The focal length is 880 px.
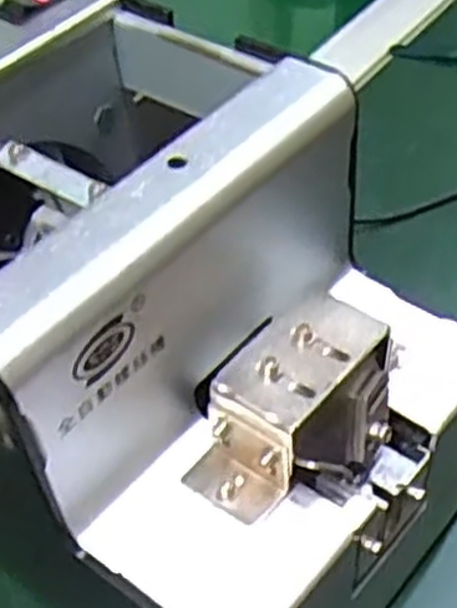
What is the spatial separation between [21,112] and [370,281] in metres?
0.12

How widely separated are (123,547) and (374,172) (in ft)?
0.91

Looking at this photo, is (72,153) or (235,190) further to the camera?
(72,153)

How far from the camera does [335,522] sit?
0.22 m

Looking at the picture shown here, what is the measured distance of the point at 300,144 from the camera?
0.730ft

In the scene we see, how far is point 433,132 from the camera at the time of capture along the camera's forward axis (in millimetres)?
462

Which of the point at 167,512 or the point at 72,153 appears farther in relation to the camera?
the point at 72,153

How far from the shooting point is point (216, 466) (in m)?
0.23

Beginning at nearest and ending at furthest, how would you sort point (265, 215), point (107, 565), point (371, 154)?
point (107, 565), point (265, 215), point (371, 154)

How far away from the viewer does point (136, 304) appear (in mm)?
194

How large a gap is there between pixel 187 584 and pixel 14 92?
0.491 ft

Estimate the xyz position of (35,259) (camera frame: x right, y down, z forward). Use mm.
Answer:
(-41, -9, 191)

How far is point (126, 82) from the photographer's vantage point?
11.25 inches

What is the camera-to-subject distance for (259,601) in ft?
0.66

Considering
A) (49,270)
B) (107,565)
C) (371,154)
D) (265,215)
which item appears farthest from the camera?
(371,154)

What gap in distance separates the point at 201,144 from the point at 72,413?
0.235 ft

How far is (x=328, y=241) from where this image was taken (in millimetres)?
274

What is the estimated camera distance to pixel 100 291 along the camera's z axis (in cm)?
18.8

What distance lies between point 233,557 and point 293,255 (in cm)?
10.0

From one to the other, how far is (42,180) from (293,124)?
6.6 cm

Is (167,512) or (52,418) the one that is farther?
(167,512)

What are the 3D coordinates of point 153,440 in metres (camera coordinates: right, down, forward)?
(-0.020, 0.037, 0.234)

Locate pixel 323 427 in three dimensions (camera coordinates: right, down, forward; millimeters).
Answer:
(24, 32, 223)
